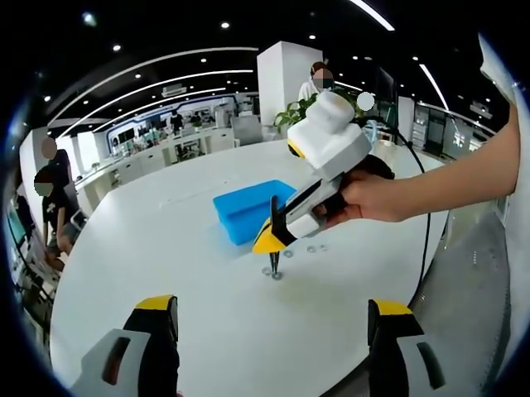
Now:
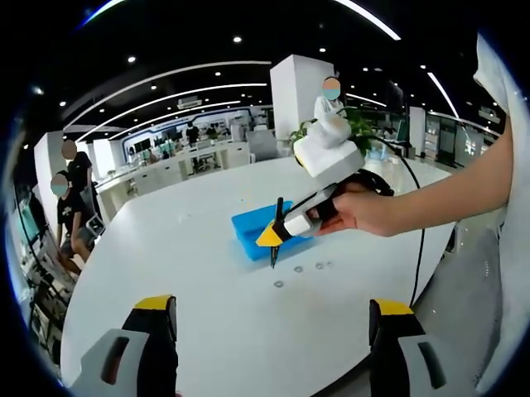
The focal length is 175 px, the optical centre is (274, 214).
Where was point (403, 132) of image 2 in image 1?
[392, 120]
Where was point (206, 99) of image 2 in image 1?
[191, 87]
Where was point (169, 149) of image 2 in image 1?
[153, 138]
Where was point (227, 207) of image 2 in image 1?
[210, 190]
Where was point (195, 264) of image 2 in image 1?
[176, 252]
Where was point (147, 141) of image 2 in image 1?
[131, 130]
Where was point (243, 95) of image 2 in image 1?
[228, 82]
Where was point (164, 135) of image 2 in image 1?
[148, 124]
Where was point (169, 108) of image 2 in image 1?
[153, 97]
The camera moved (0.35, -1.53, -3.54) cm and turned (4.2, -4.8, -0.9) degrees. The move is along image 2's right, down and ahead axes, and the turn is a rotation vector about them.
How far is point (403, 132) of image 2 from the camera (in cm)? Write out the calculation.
Match in image 1: (392, 120)
Lens distortion: too large to triangulate
Depth by eye ≈ 139.5 cm
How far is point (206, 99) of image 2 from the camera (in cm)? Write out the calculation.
Match in image 1: (191, 87)
Lens distortion: too large to triangulate
Depth by eye ≈ 404.0 cm
